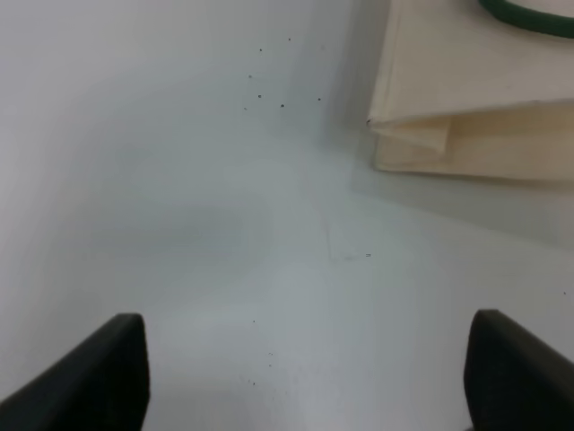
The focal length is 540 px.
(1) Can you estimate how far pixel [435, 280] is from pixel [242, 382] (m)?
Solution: Roughly 0.151m.
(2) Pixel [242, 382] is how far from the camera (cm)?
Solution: Pixel [242, 382] sits about 34.4cm away.
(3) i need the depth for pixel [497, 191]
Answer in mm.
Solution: That's 426mm.
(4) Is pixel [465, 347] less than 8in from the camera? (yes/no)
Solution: No.
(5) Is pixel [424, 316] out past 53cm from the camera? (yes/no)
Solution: No.
